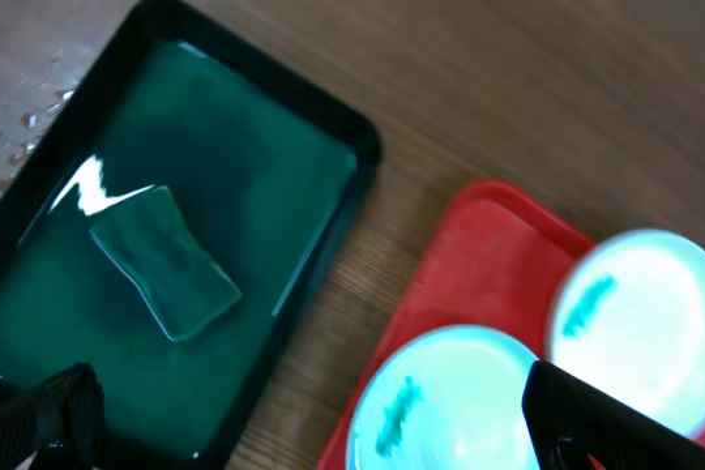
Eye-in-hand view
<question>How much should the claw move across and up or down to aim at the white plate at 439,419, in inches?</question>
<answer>right 3.8 inches, down 7.7 inches</answer>
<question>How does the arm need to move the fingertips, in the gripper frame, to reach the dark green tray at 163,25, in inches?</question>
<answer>left 4.0 inches, up 2.9 inches, forward 9.6 inches</answer>
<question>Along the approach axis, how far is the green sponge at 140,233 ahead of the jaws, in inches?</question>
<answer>7.2 inches</answer>
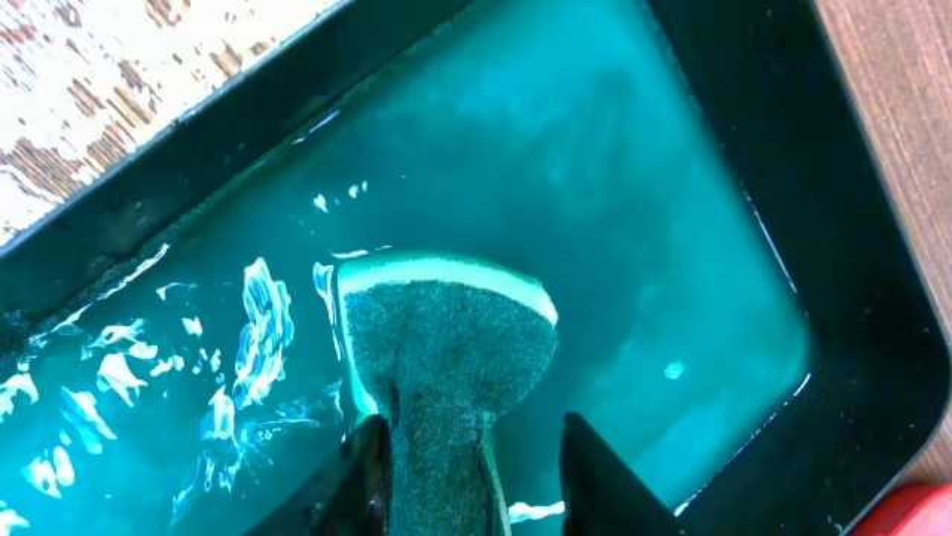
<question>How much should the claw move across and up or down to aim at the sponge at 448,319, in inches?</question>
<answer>left 0.2 inches, up 0.5 inches</answer>
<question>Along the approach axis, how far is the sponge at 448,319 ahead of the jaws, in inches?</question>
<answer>0.9 inches</answer>
